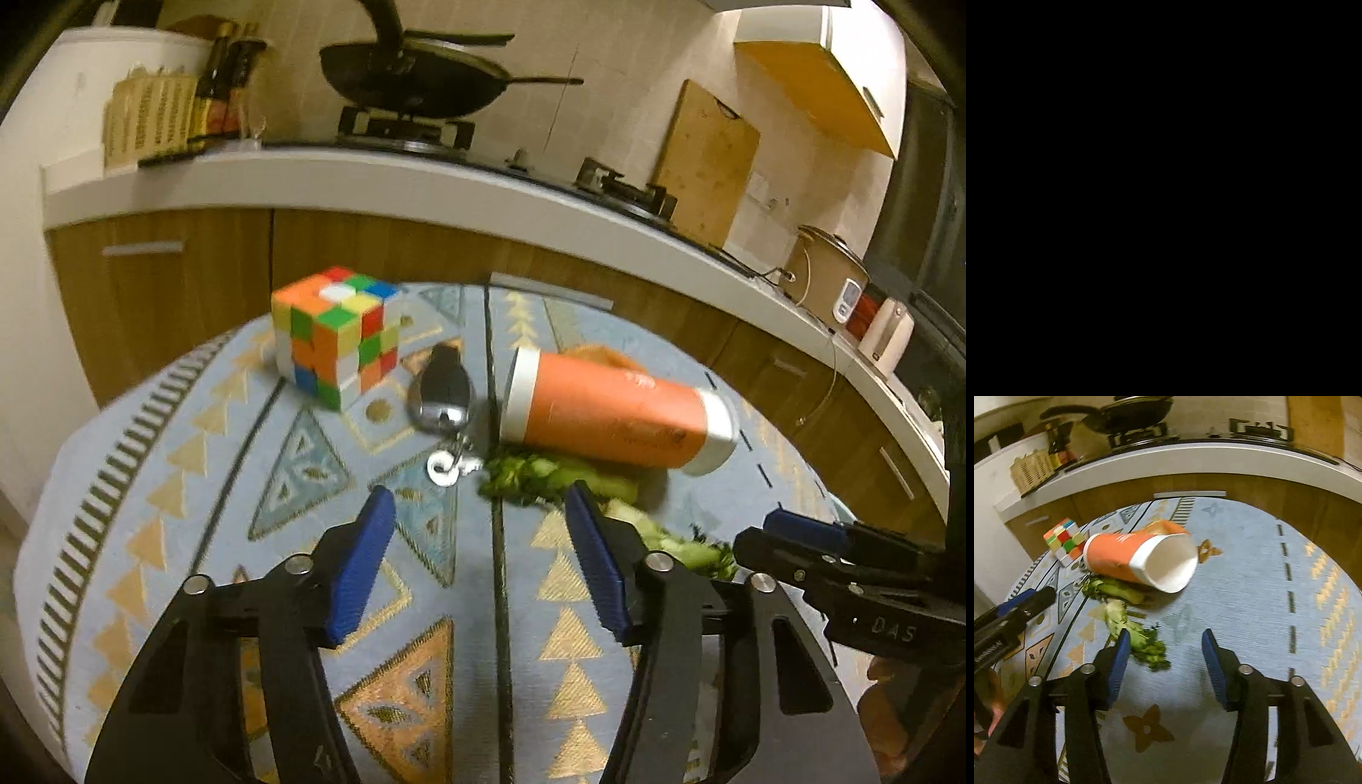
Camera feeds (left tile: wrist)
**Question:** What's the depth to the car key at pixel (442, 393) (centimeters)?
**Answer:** Approx. 20.9 cm.

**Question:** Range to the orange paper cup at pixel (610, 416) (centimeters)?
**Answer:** Approx. 16.8 cm.

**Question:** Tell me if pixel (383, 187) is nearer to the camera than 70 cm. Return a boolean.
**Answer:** True

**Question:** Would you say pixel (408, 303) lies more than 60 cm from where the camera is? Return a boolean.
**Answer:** False

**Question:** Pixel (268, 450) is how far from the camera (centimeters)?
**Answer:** Approx. 16.6 cm.

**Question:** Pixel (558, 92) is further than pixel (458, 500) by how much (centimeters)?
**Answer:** Approx. 47.2 cm.

